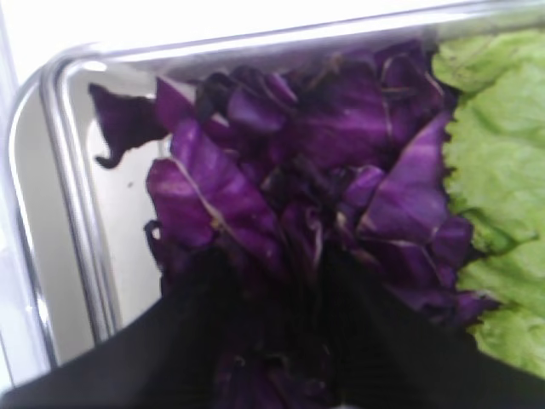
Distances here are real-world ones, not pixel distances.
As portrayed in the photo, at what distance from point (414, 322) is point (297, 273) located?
0.046 meters

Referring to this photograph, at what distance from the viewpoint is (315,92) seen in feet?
0.332

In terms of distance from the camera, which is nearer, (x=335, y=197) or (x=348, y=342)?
(x=348, y=342)

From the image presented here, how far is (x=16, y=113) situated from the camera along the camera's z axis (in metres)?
0.114

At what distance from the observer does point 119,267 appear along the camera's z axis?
0.472 feet

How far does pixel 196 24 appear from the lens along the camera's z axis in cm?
13.0

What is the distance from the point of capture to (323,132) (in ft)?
0.354

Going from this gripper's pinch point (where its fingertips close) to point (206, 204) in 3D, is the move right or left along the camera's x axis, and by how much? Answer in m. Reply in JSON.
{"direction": "left", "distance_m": 0.020}

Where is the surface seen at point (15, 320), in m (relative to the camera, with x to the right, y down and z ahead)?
(-0.091, 0.048, 0.149)

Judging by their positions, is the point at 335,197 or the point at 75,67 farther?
the point at 335,197

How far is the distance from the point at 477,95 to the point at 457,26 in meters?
0.017

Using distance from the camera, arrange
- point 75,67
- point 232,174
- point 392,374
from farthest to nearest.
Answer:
point 232,174 > point 75,67 > point 392,374

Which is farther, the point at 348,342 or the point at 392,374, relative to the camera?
the point at 348,342

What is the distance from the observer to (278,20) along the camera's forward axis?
12.9cm

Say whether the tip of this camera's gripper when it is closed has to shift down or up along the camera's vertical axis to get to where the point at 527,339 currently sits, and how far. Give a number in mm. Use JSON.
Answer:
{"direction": "down", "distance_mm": 19}

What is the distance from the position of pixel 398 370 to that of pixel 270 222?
2.47 inches

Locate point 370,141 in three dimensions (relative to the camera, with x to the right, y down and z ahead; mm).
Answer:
(25, -11, 109)

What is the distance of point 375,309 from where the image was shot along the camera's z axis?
0.275ft

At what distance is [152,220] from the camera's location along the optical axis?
120mm

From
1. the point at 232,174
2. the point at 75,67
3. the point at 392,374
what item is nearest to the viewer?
the point at 392,374

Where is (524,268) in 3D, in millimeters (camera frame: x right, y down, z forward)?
(70, 23, 117)

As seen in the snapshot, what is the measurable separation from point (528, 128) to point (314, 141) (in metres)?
0.054

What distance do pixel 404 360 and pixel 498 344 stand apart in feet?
0.252

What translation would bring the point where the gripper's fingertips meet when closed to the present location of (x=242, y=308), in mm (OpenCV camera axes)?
(-10, 9, 3)

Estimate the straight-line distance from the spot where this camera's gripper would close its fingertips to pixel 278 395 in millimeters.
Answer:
37

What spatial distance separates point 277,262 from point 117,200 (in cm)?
5.9

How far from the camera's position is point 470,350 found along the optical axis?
0.226ft
